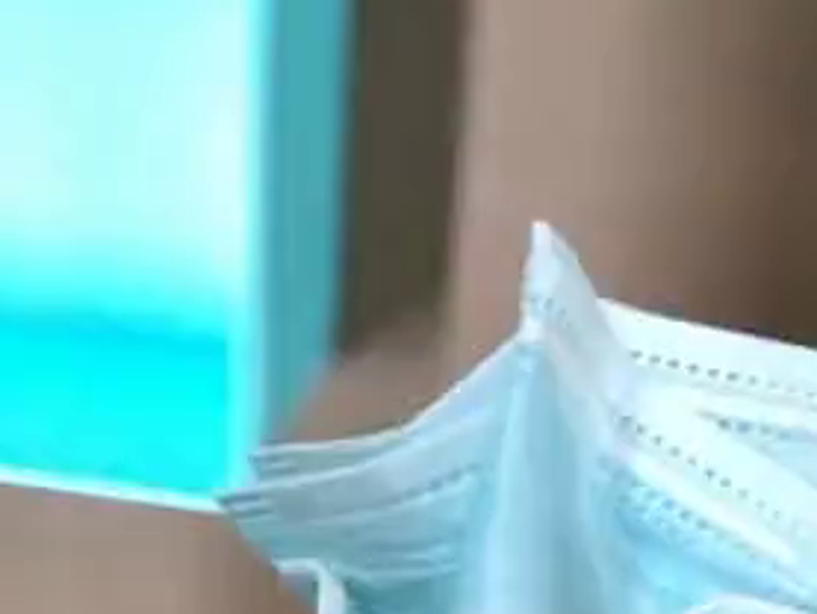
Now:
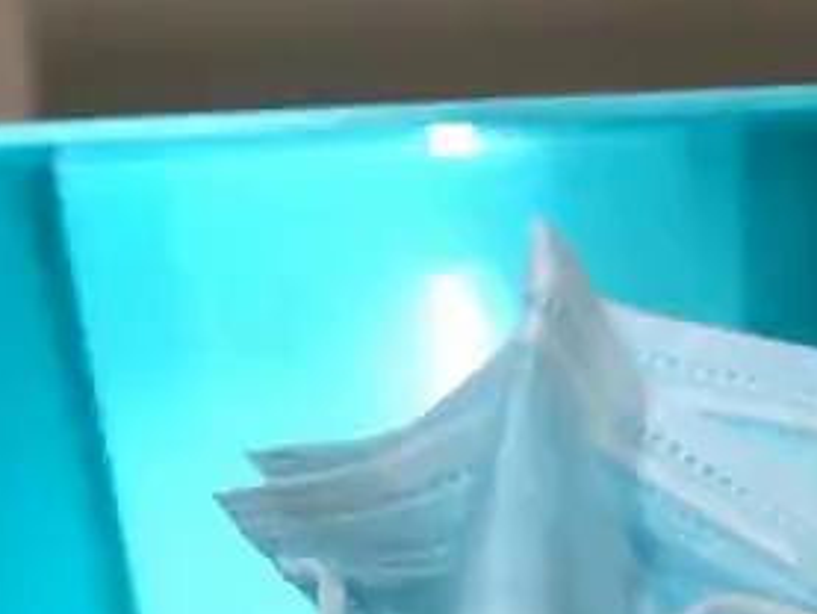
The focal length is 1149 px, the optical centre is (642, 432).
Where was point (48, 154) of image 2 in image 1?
out of view
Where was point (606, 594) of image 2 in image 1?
moved
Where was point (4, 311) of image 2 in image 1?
out of view
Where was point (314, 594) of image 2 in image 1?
moved
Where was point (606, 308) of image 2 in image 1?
moved
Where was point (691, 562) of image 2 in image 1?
moved
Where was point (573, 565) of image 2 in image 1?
moved
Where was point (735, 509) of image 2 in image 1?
moved
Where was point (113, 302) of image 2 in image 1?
out of view
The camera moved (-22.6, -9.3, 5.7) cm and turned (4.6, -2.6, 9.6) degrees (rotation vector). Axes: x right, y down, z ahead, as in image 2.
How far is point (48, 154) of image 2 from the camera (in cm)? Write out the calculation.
Same point in image 1: out of view, so can't triangulate
Estimated depth: about 31.4 cm
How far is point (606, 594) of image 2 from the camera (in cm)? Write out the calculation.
Same point in image 1: it moved, so can't triangulate
Estimated depth: about 13.1 cm
